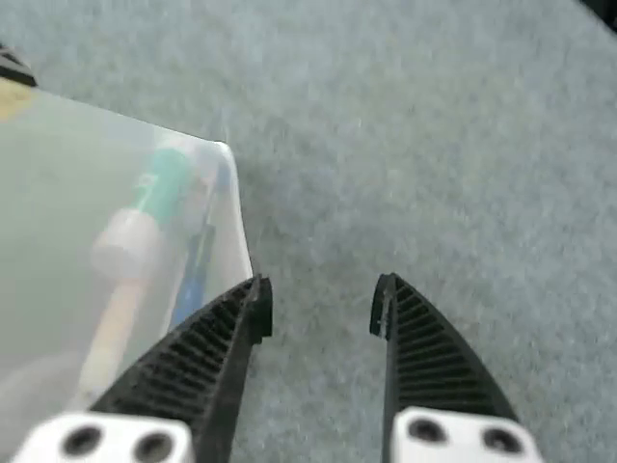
At what distance from the camera does point x=151, y=443 appear (millimetres)? 73 mm.
the camera and point x=185, y=54 less than 240 mm apart? No.
Which sits closer to the camera, point x=410, y=426 or point x=334, y=360, in this frame? Point x=410, y=426.
From where this photo was taken, how far away is point x=354, y=185 (millimetres)? 327 mm.
Tell me the distance from the viewpoint to point x=191, y=404. Measure in millimetres. 83 mm.
Can you tell how far point x=448, y=373 is from the camera (millimetres)? 93 mm.
